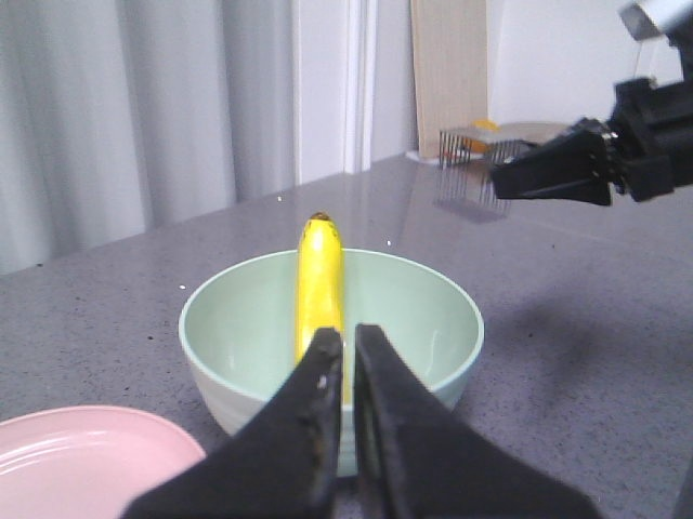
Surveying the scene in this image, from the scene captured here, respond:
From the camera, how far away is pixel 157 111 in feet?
2.27

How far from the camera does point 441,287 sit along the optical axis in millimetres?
395

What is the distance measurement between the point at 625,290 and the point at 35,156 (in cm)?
68.7

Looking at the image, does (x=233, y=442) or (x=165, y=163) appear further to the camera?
(x=165, y=163)

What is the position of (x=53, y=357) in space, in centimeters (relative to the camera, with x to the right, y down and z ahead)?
(-24.2, 9.8, 44.4)

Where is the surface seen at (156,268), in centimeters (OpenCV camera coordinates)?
(-21.3, 3.4, 59.8)

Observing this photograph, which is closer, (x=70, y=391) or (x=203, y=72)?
(x=70, y=391)

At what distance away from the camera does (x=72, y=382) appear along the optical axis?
1.370 ft

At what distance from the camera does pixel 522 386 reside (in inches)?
17.74

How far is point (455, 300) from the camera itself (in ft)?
1.25

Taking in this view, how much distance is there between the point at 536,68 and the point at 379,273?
929 millimetres

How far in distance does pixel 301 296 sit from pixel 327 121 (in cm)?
55.1

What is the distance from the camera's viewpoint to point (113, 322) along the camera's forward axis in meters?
0.50

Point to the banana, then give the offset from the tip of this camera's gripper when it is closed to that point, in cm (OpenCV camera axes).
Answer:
(319, 280), offset (-2.1, 0.0, 29.4)

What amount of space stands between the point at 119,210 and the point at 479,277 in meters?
0.46

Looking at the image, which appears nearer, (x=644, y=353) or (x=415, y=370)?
(x=415, y=370)

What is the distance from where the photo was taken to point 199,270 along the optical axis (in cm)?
60.0

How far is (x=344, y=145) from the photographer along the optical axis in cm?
95.0
